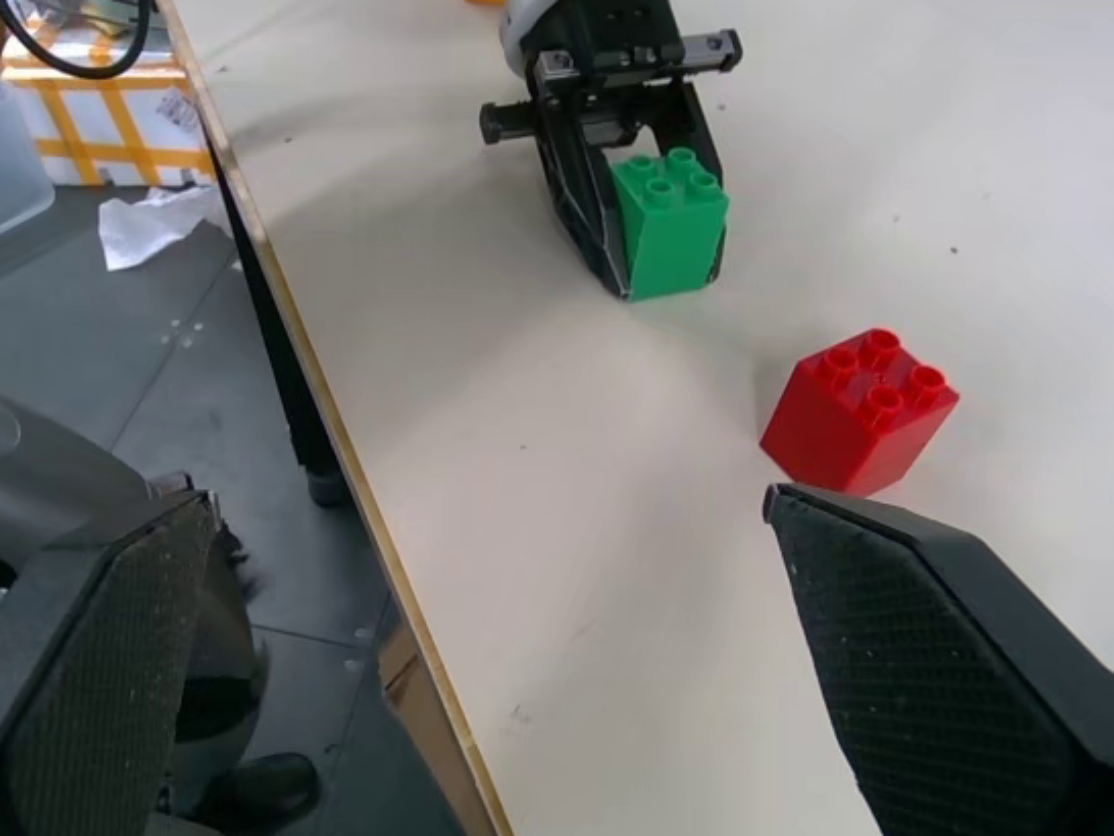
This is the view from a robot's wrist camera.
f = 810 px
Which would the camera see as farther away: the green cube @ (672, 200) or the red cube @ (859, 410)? the green cube
